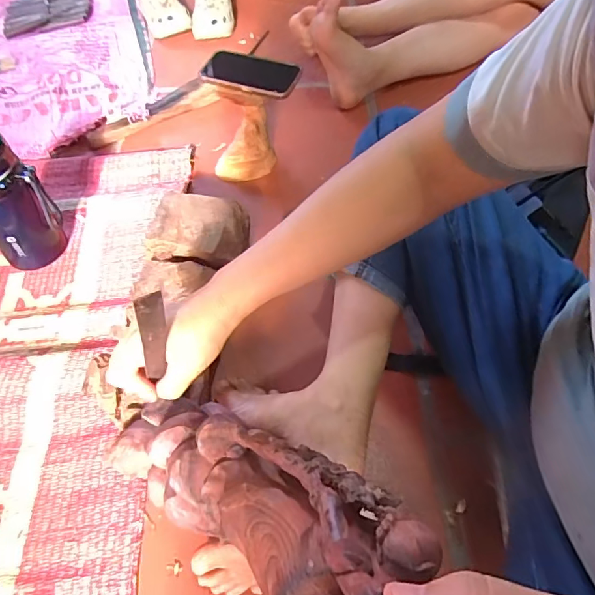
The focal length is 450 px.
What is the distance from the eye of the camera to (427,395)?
0.606 metres

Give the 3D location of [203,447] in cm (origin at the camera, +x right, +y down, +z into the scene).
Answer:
(-9.0, 14.1, 42.5)

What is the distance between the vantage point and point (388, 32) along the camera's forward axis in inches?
37.67

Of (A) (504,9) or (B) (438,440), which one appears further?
(A) (504,9)

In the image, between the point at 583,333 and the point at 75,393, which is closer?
the point at 583,333

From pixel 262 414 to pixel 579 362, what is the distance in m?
0.305

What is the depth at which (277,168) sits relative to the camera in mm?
817

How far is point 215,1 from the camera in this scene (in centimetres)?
100.5

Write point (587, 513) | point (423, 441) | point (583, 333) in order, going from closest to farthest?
point (587, 513) → point (583, 333) → point (423, 441)

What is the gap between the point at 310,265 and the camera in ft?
1.257

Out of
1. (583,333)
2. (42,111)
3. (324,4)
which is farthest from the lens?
(42,111)

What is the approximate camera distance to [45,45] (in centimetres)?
101.3

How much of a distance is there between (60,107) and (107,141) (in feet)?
0.502

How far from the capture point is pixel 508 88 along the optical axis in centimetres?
27.8

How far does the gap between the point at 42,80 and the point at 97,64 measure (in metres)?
0.132

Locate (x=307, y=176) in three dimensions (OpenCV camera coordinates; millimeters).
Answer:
(15, -218, 811)

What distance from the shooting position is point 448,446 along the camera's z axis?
1.876 ft

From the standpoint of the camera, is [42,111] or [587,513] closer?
[587,513]

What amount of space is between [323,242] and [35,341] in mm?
472

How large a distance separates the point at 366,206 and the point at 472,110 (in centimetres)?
10.2

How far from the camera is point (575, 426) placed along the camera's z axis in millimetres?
320

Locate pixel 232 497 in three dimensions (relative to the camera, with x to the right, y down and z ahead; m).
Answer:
(-0.054, 0.164, 0.373)

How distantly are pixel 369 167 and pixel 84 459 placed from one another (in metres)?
0.466
